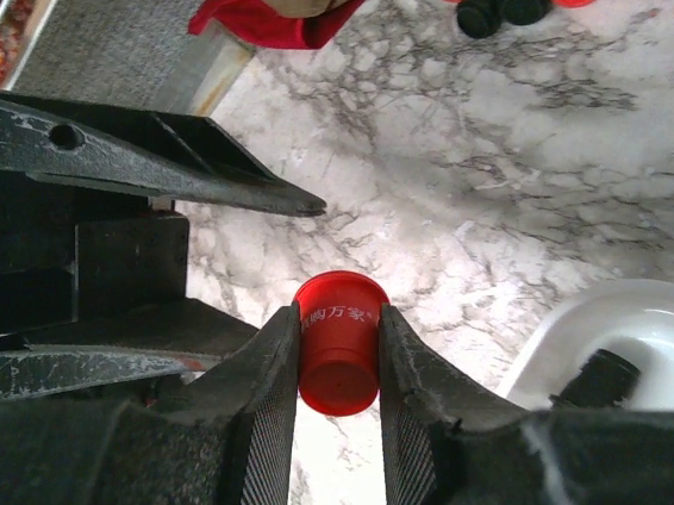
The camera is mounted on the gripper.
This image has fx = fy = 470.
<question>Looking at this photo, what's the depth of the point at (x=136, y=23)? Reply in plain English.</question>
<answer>The point at (x=136, y=23) sits 64.6 cm from the camera.</answer>
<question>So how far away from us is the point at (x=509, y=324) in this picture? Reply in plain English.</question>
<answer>The range from the camera to the point at (x=509, y=324) is 29.8 cm.</answer>
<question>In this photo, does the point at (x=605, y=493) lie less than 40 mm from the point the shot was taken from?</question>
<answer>Yes.</answer>
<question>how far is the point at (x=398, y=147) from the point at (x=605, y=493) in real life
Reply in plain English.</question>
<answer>The estimated distance from the point at (x=398, y=147) to the point at (x=605, y=493) is 38.8 cm.</answer>
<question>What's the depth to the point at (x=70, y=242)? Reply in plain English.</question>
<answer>The point at (x=70, y=242) is at a depth of 17.2 cm.</answer>
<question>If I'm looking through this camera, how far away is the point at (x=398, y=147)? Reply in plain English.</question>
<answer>The point at (x=398, y=147) sits 40.1 cm from the camera.</answer>
